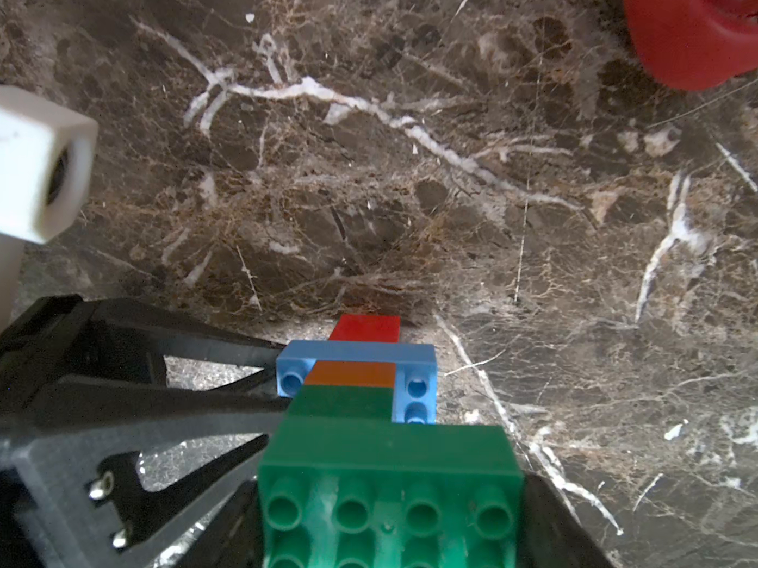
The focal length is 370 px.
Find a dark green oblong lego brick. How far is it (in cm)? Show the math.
Location: (322, 401)
Endpoints: (293, 400), (392, 405)
Size in pixels = sqrt((392 - 293)^2 + (405 - 400)^2) = 99 px
Real size ≈ 3.2 cm
Depth = focal length * real size / size in pixels = 370 * 3.2 / 99 = 12.0 cm
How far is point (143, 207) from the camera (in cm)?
19.2
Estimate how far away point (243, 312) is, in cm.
20.2
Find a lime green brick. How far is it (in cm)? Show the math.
Location: (391, 503)
Endpoints: (260, 496), (519, 511)
Size in pixels = sqrt((519 - 260)^2 + (511 - 496)^2) = 259 px
Real size ≈ 6.0 cm
Depth = focal length * real size / size in pixels = 370 * 6.0 / 259 = 8.6 cm
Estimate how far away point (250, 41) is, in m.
0.173
